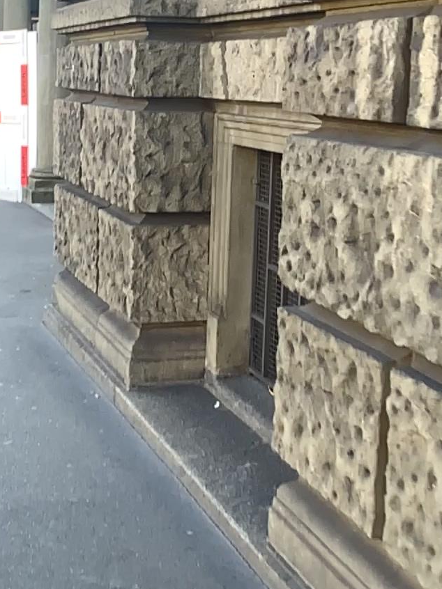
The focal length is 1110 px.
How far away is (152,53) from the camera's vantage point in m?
4.82

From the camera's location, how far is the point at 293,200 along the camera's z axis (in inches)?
121

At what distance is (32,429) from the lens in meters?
4.58

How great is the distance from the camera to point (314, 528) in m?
3.12

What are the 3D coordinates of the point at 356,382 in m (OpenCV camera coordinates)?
(0.34, 0.22, 2.83)

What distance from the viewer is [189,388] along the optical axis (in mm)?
5010

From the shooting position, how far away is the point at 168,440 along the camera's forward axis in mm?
4434

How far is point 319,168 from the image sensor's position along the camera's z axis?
2.96 meters

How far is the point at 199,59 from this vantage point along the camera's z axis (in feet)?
15.3

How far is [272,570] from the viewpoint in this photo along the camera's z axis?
336 cm
